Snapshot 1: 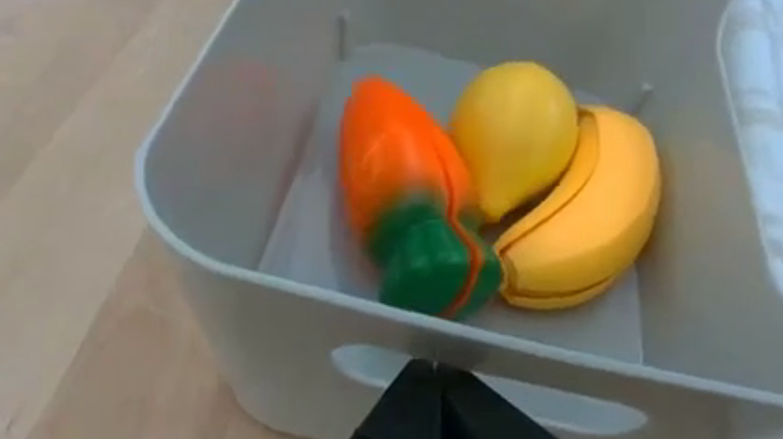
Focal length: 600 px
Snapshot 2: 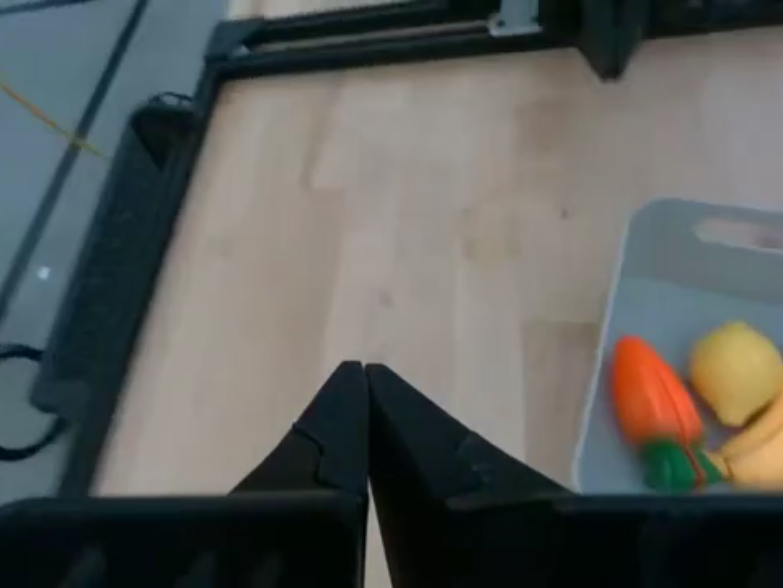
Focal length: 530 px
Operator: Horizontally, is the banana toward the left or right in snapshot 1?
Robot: right
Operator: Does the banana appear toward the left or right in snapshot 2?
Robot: right
